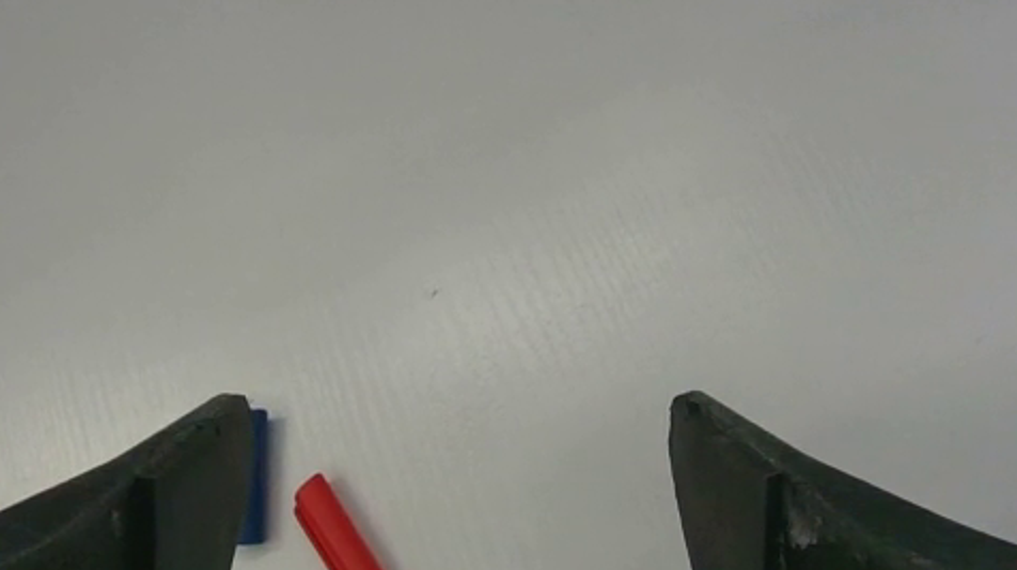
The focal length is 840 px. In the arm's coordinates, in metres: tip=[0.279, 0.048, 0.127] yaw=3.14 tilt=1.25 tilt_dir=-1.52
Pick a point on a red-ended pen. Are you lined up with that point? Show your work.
Red-ended pen: at (319, 513)
Where the gripper would land, going straight down: (521, 504)
Error right in the image: about -0.060 m
Error up in the image: about -0.002 m
Image right, in the arm's axes = (cos(yaw), sin(yaw)) = (cos(3.14), sin(3.14)) = (-1.000, 0.002)
Image up, in the arm's axes = (-sin(yaw), cos(yaw)) = (-0.002, -1.000)
Move = error right * image right + error up * image up = -0.060 * (-1.000, 0.002) + (-0.002) * (-0.002, -1.000) = (0.060, 0.002) m
New position = tip + move = (0.279, 0.048) + (0.060, 0.002) = (0.339, 0.050) m
Length of the move = sqrt(0.060^2 + 0.002^2) = 0.060 m
Lined up (within 0.02 m)? 0.060 >= 0.02, so no
